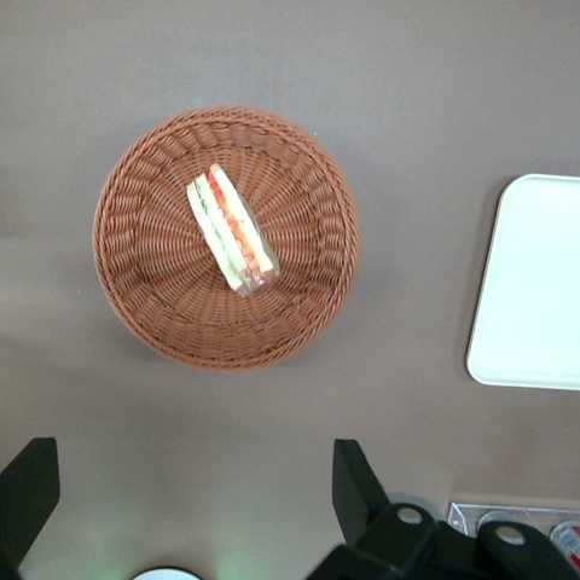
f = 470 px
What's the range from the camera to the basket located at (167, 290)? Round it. That's 57 cm.
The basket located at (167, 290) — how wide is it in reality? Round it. Around 29 cm across.
